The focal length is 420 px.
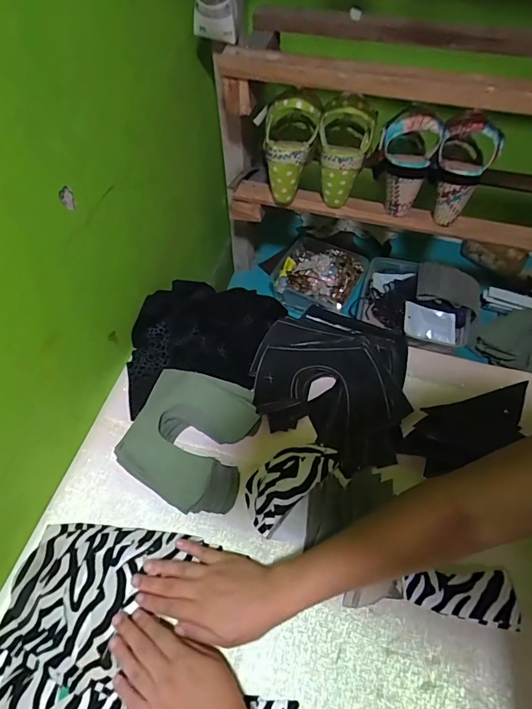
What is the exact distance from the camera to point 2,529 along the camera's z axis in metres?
0.478

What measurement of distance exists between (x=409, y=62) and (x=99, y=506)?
2.549 ft

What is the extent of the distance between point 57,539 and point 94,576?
0.218ft

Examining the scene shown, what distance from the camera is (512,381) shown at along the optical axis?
24.53 inches

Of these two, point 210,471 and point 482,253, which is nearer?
point 210,471

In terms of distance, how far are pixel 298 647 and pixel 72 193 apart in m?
0.533

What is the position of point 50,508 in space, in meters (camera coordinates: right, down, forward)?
(-0.266, 0.190, 0.524)

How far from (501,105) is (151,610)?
0.705 meters

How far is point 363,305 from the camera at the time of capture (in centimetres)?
82.9

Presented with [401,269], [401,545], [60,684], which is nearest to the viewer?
[401,545]

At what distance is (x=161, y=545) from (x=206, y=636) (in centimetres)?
11.7

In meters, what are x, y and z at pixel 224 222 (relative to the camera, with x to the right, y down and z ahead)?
(-0.087, -0.276, 0.889)

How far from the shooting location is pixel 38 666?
43.1 centimetres

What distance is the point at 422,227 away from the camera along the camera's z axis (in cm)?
67.7

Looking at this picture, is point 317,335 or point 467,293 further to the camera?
point 467,293

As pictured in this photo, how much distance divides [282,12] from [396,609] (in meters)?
0.803

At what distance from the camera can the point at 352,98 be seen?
0.571 metres

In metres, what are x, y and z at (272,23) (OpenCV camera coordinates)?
(0.010, -0.510, 0.655)

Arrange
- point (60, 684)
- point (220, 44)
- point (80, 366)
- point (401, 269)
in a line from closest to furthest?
point (60, 684)
point (80, 366)
point (220, 44)
point (401, 269)

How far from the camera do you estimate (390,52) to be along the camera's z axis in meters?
0.637

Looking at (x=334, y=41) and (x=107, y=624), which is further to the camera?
(x=334, y=41)

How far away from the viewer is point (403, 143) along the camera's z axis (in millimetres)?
697

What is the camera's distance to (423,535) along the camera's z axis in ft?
1.230
